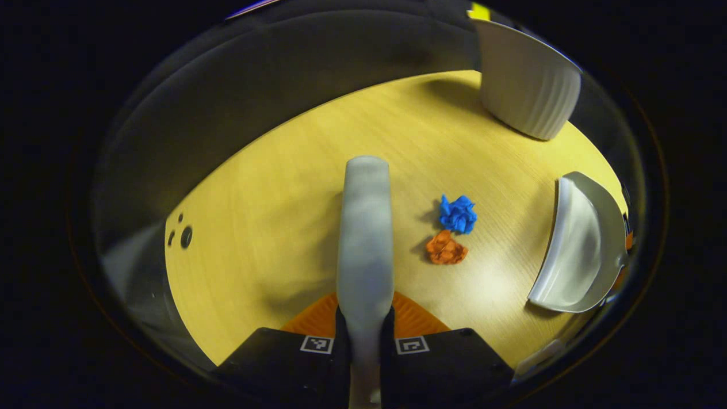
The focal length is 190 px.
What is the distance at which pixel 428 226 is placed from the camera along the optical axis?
18.0cm

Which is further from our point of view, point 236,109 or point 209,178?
point 209,178

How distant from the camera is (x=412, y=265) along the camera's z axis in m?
0.165

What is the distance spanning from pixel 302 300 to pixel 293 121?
351 millimetres

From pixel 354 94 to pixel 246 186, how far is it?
301 millimetres

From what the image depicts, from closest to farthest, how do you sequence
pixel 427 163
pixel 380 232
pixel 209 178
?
pixel 380 232, pixel 427 163, pixel 209 178

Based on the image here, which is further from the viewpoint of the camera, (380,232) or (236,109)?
(236,109)

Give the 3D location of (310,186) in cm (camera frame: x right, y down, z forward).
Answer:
(-6.9, -2.6, 23.0)

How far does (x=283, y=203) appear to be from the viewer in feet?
0.736

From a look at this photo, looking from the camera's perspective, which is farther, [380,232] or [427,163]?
[427,163]

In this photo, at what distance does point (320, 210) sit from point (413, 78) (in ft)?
1.369

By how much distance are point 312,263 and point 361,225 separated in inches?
3.81

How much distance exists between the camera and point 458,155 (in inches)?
8.45

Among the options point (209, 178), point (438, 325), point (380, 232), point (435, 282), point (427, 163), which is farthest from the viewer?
point (209, 178)

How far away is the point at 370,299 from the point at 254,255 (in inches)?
6.74

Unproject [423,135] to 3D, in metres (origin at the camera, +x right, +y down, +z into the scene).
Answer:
(0.088, -0.115, 0.242)

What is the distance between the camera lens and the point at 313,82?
263 mm

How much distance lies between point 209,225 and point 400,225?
0.310 m

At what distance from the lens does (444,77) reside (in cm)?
32.7

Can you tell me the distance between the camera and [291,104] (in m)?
0.287

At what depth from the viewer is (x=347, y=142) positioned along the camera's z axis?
258 millimetres

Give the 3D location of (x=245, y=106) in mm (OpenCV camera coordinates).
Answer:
(-210, -199, 233)

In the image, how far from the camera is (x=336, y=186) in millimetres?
224
